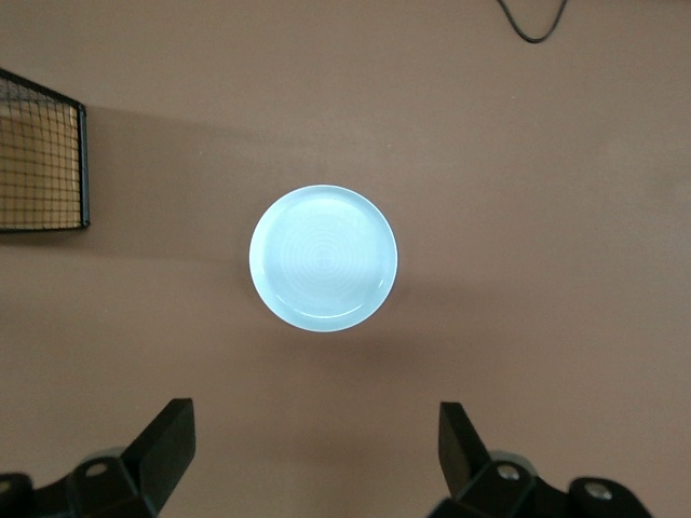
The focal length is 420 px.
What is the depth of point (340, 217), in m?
0.53
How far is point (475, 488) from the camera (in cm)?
10.0
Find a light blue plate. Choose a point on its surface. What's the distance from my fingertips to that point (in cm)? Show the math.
Where the fingertips would meet: at (320, 412), depth ~ 16.4 cm
Light blue plate: at (322, 248), depth ~ 53.3 cm
Ahead = object depth - fingertip depth = 53.3 - 16.4 = 36.9 cm
Right of the fingertips ~ -2.2 cm
Down from the fingertips ~ -7.5 cm
Total distance = sqrt(ahead**2 + right**2 + down**2) = sqrt(36.9**2 + (-2.2)**2 + (-7.5)**2) = 37.7 cm
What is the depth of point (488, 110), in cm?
51.2
